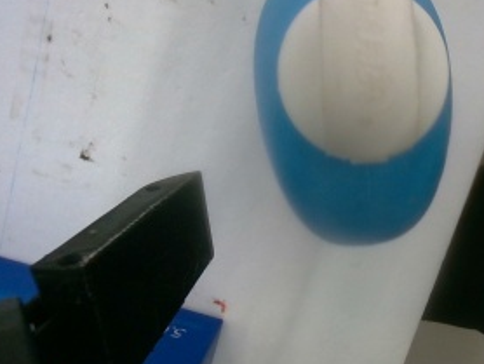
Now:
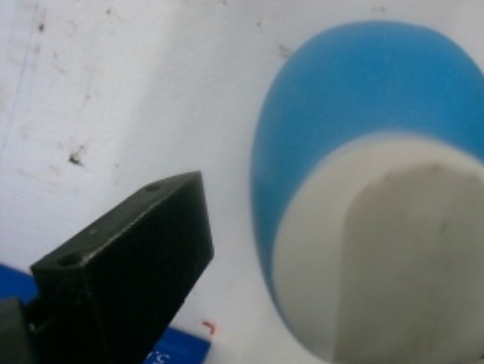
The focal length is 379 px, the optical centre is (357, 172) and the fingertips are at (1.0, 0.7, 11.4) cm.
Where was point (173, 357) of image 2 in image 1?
[189, 332]
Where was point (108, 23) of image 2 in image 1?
[110, 29]
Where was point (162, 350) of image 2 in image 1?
[178, 326]
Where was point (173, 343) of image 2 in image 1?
[187, 320]
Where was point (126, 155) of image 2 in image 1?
[132, 148]
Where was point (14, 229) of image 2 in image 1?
[31, 226]
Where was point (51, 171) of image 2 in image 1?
[64, 169]
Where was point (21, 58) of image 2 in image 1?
[32, 67]
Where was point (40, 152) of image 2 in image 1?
[53, 152]
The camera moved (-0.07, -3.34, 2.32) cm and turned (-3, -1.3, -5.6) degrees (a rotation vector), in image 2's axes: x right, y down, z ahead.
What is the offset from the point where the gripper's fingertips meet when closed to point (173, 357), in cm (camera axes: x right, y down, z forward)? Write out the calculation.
Same point in image 1: (189, 332)
Lens distortion: small
Corrected for the turn = (189, 332) rotated by (3, 1.3, 5.6) degrees = (189, 292)
Shift in y = 292 − 357 = -65 px
Pixels from centre = 292 − 172 = 120 px
Depth = (focal length × move down − pixels from centre × move ahead) ÷ shift = (379 × (-3.34) − 120 × 2.32) ÷ (-65) = (-1265.86 − 278.4) ÷ (-65) = -1544.26 ÷ (-65) = 23.8 cm
Right of the camera ≈ -11.7 cm
Down from the camera ≈ 11.7 cm
Offset = (right, down, depth) − fingertips = (-11.7, 11.7, 23.8) − (1.0, 0.7, 11.4) = (-12.7, 11.0, 12.4) cm
Would the fingertips close on that exact spot? no
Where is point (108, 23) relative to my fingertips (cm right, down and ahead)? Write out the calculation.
Same point in image 1: (110, 29)
Lens distortion: small
Corrected for the turn = (110, 29) rotated by (3, 1.3, 5.6) degrees = (133, -15)
Shift in y = -15 − 23 = -38 px
Pixels from centre = -15 − 172 = -187 px
Depth = (focal length × move down − pixels from centre × move ahead) ÷ shift = (379 × (-3.34) − (-187) × 2.32) ÷ (-38) = (-1265.86 − (-433.84)) ÷ (-38) = -832.02 ÷ (-38) = 21.9 cm
Right of the camera ≈ -14.5 cm
Down from the camera ≈ -8.8 cm
Offset = (right, down, depth) − fingertips = (-14.5, -8.8, 21.9) − (1.0, 0.7, 11.4) = (-15.5, -9.5, 10.5) cm
Would the fingertips close on that exact spot? no
